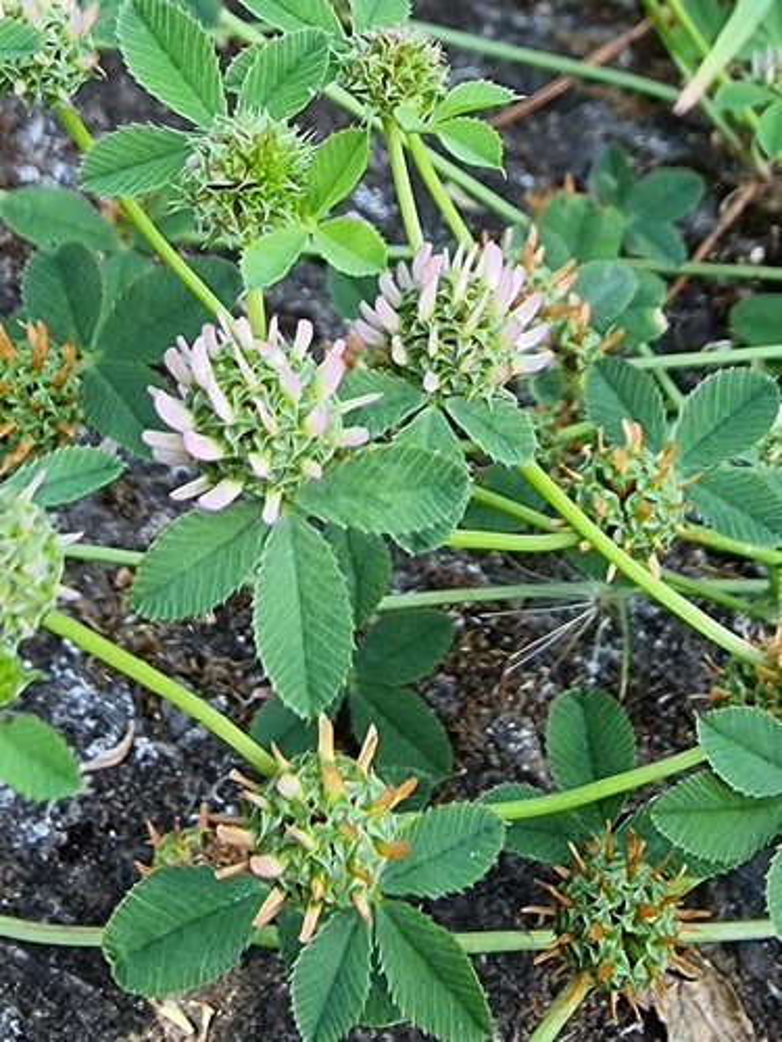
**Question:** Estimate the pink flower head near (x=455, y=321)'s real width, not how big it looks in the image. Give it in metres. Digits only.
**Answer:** 0.01

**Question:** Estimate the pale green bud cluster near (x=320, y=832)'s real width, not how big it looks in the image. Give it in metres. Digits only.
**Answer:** 0.01

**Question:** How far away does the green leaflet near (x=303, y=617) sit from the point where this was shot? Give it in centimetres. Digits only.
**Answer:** 12

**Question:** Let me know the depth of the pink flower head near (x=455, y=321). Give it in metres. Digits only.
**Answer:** 0.13

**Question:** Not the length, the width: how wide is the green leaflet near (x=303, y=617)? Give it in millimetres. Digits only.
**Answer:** 6

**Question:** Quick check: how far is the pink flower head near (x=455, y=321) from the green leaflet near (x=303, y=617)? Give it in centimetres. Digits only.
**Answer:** 2

